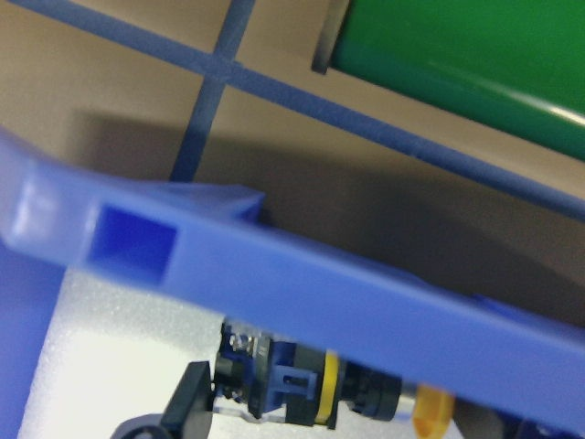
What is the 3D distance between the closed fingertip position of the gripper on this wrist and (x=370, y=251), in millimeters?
60

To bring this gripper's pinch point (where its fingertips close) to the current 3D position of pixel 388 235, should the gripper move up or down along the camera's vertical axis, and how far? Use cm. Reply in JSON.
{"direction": "up", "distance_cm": 5.1}

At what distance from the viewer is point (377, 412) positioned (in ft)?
0.463

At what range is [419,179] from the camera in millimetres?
192

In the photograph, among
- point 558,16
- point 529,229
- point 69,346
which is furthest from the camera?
point 529,229

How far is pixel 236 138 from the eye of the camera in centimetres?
19.0

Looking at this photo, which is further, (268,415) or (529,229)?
(529,229)

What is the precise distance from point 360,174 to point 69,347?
0.470ft

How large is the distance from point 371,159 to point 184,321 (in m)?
0.106

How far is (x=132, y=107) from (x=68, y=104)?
2.9cm

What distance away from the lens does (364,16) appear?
0.394 ft

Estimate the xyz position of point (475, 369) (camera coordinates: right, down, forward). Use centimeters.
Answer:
(2.5, 2.0, 5.8)

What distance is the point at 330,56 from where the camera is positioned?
12.5 centimetres

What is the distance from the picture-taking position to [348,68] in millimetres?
129

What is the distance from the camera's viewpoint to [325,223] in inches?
7.60

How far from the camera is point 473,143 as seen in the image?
191 mm

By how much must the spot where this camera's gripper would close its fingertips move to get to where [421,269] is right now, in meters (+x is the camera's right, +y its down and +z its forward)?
(0.046, -0.035, 0.034)

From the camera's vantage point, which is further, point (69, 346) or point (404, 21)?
point (69, 346)

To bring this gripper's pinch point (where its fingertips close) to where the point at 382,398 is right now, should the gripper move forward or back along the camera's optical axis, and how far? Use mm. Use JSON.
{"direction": "back", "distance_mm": 21}

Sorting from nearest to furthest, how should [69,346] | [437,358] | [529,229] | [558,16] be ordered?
[437,358] → [558,16] → [69,346] → [529,229]

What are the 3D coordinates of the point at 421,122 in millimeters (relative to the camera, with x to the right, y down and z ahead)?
(57, -44, 190)

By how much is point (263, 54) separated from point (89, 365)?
0.495 feet

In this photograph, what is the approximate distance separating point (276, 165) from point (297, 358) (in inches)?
3.49

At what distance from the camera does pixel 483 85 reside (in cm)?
12.3

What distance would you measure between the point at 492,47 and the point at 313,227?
0.333 feet

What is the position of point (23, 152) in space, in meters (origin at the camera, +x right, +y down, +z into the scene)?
(-0.041, -0.010, 0.063)

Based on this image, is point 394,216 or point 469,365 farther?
point 394,216
